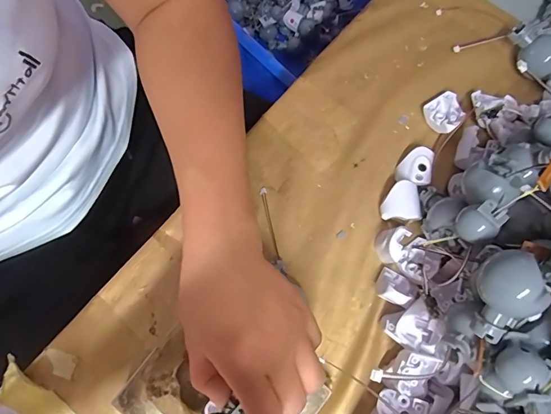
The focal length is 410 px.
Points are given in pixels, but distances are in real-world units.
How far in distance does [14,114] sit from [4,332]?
0.236 metres

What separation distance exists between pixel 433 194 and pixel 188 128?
19.3 centimetres

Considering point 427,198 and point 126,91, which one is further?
point 126,91

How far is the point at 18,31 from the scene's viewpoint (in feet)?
0.677

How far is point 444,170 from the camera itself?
0.349m

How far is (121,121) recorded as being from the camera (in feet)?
1.281

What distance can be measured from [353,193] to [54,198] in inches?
10.09

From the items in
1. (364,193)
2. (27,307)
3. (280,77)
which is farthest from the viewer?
(280,77)

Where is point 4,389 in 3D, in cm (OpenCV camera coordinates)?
(-19.7, 13.2, 29.7)

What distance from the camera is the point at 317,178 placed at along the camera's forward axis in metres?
0.341

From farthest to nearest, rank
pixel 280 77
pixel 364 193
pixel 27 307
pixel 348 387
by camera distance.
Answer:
pixel 280 77 > pixel 27 307 > pixel 364 193 > pixel 348 387

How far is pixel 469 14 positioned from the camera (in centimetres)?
37.8

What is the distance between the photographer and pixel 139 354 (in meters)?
0.310

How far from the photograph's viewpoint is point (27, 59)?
0.723 ft

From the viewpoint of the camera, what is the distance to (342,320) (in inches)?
12.44

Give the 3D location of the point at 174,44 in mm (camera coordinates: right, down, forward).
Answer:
(-67, -108, 270)

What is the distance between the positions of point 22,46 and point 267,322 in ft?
0.644

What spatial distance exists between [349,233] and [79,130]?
0.245 meters

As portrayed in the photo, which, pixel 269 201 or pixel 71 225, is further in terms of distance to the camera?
pixel 71 225

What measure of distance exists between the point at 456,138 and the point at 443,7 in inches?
5.13

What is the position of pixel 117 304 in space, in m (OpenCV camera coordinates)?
(-0.124, 0.076, 0.319)

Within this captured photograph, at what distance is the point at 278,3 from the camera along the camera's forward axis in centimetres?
76.8

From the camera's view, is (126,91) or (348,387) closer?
(348,387)
